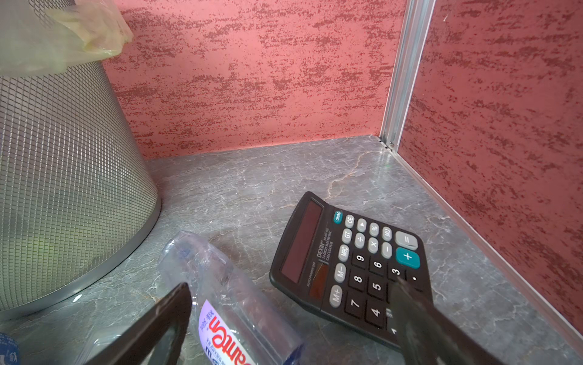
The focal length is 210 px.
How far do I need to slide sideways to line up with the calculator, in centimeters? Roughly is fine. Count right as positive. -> 6
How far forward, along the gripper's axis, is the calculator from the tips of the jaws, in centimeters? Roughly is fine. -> 9
